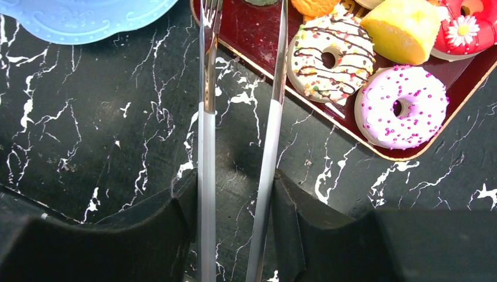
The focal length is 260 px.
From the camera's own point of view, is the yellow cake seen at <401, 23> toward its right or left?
Right
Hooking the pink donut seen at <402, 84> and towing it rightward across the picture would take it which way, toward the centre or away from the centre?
Away from the centre
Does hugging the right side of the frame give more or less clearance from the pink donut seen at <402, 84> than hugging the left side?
Less
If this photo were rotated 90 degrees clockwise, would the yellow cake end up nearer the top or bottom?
Bottom
